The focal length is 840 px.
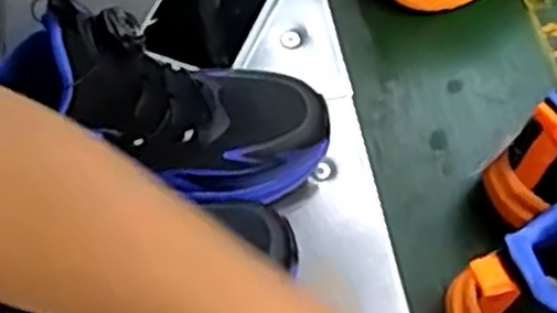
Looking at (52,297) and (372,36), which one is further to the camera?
(372,36)

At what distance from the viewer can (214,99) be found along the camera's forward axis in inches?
19.59

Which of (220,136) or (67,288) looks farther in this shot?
(220,136)

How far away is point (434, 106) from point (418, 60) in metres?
0.045

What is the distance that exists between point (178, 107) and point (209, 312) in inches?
9.56

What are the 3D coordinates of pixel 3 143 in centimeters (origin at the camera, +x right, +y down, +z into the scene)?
(-8.4, -0.4, 25.8)

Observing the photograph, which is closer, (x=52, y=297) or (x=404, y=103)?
(x=52, y=297)

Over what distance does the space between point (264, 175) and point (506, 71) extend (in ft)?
0.717

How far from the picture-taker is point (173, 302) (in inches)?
9.94

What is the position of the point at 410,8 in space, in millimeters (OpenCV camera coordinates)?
(99, -111, 631)

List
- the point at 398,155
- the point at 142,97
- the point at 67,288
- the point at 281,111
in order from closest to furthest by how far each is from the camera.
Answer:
the point at 67,288 → the point at 142,97 → the point at 281,111 → the point at 398,155

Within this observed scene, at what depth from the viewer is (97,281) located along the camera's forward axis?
0.258m

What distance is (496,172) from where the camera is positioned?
527 mm

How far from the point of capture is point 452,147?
0.585 meters

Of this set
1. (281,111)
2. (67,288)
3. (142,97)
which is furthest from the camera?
(281,111)

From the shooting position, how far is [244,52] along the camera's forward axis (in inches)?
22.99

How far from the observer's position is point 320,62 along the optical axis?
2.004 ft

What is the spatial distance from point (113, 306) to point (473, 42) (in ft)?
1.450

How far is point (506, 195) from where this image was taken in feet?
1.717

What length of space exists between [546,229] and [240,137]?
0.177m

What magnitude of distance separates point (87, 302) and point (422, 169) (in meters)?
0.348

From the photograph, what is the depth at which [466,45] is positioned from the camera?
2.075 ft

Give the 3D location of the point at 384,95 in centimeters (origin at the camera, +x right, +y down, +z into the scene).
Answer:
(7.7, -4.4, 61.0)
